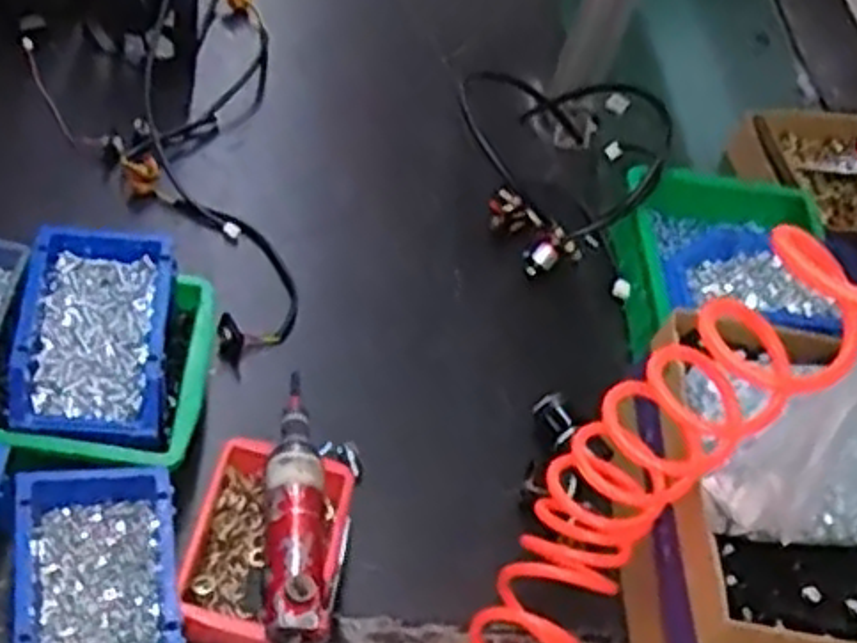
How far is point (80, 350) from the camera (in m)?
0.703
